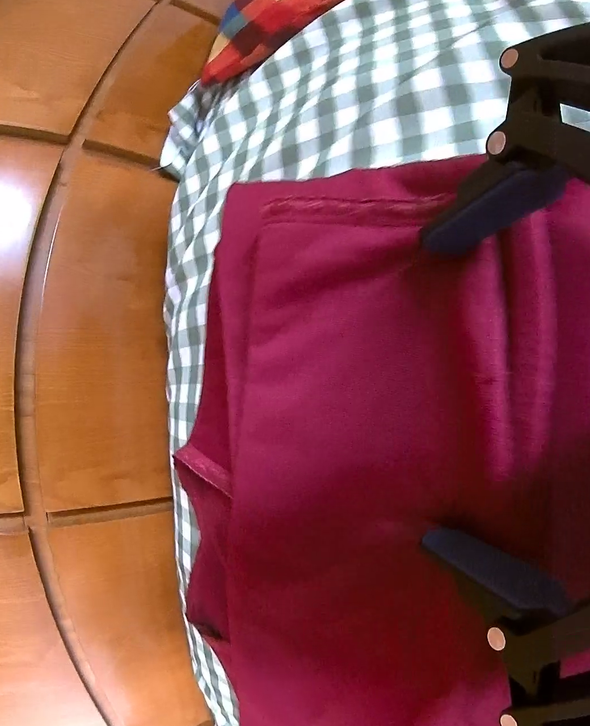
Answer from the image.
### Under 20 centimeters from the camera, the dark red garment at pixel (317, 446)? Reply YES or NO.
YES

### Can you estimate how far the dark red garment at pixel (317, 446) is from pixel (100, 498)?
It's about 28.5 centimeters.

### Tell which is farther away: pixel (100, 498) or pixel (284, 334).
Pixel (100, 498) is deeper.

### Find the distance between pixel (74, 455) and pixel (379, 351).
Estimated: 30.8 centimeters.

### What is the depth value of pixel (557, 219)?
It's 8.5 centimeters away.

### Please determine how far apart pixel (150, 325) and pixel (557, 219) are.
They're about 35.7 centimeters apart.

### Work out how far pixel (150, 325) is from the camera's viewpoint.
Looks like 35.2 centimeters.

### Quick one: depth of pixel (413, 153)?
It's 14.3 centimeters away.

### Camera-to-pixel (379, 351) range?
Estimated at 12.4 centimeters.

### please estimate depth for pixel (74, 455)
Around 28.5 centimeters.

